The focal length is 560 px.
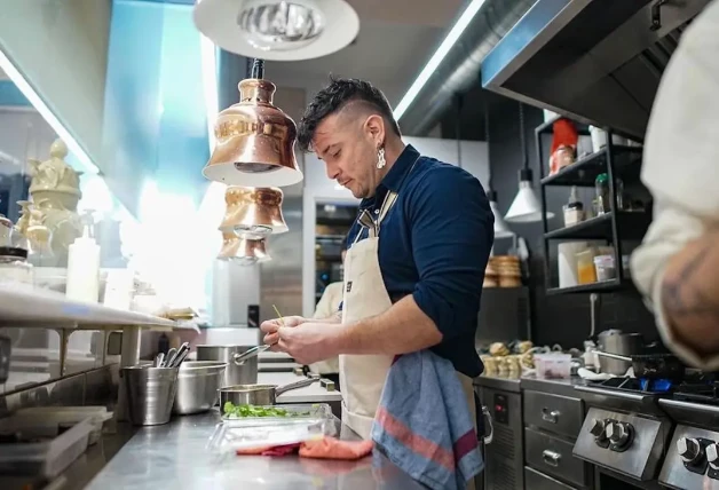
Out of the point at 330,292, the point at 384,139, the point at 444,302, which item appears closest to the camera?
the point at 444,302

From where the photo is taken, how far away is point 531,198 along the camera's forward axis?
11.6 ft

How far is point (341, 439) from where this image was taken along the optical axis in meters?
1.18

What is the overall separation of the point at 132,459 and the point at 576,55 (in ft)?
6.50

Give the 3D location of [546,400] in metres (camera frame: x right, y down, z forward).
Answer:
(0.83, 0.69, 2.48)

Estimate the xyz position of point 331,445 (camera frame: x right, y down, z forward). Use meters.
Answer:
(-0.05, 0.37, 1.03)

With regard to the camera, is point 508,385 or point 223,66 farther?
point 508,385

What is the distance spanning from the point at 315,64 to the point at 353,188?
353 centimetres

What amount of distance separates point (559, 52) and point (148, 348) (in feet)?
7.88

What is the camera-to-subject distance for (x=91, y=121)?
7.48ft

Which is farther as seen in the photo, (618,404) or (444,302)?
(618,404)

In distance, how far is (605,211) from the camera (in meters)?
2.89

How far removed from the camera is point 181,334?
12.0 feet

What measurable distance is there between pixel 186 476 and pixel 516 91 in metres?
1.86

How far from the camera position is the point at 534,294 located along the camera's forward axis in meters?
4.25

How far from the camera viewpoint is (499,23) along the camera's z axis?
116 inches

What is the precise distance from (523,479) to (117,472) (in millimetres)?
2165

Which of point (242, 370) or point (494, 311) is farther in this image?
point (494, 311)

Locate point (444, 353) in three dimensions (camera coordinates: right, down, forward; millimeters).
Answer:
(193, 245, 1269)

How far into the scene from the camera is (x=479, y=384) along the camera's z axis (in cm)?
325

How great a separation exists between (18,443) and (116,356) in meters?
1.24

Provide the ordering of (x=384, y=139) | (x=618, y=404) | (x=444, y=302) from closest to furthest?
(x=444, y=302) → (x=384, y=139) → (x=618, y=404)

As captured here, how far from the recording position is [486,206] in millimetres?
1291
